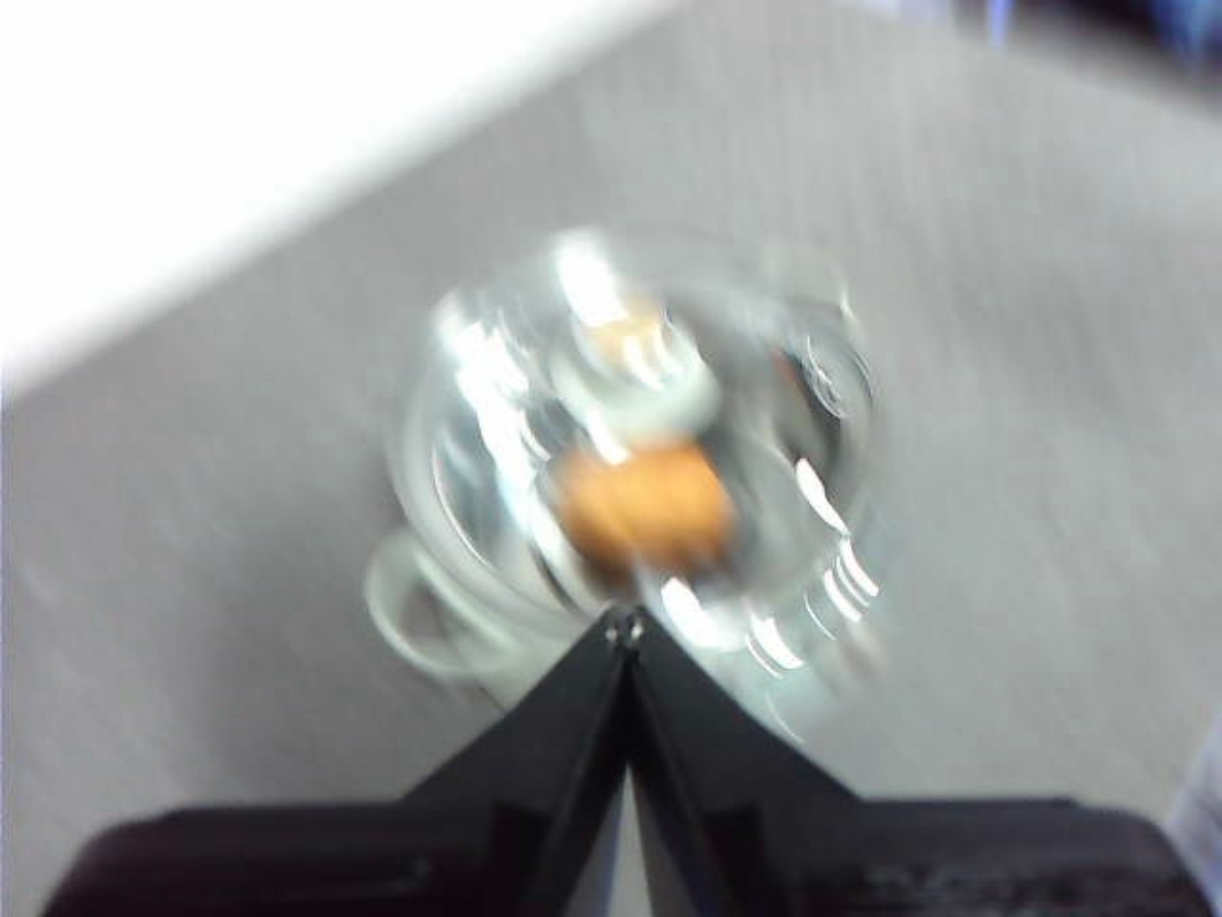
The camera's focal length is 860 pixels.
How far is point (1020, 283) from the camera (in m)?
0.652
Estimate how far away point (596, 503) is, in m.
0.445
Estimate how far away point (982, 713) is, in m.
0.467
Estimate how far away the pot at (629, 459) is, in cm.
40.3
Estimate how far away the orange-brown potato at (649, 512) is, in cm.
46.0
